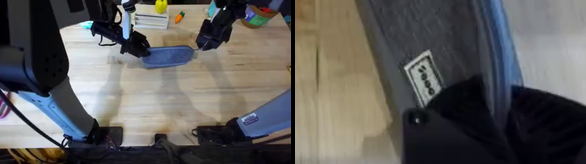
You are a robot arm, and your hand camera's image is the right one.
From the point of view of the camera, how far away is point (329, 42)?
27.7 cm

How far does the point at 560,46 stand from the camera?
315mm

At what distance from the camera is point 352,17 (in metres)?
0.286

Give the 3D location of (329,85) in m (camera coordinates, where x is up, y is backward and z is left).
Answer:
(-0.002, -0.269, 0.074)

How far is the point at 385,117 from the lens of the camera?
271 mm

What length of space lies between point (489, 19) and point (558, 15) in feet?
0.567

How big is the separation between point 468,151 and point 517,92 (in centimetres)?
5.1

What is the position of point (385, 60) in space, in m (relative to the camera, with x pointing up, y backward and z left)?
(0.014, -0.258, 0.035)

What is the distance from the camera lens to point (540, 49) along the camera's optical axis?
12.23 inches

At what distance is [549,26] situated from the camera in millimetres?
318

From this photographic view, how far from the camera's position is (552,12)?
1.058 feet

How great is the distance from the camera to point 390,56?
24.9cm

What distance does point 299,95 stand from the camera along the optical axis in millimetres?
263

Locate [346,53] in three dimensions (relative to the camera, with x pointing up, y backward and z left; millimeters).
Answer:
(19, -278, 65)

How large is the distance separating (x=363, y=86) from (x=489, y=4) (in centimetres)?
13.3
